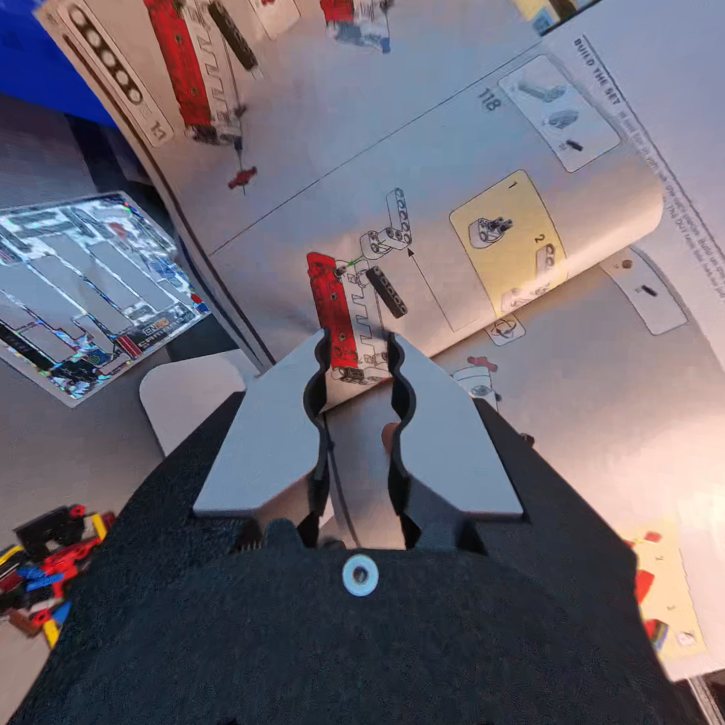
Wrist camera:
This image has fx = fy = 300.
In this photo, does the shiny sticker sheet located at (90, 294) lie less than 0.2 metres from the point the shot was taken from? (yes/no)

no

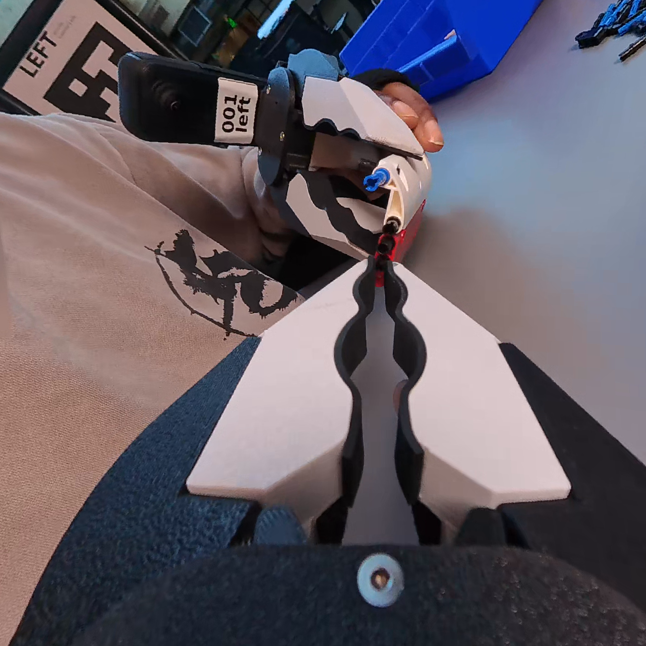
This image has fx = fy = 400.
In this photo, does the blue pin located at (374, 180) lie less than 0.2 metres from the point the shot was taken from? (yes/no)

yes

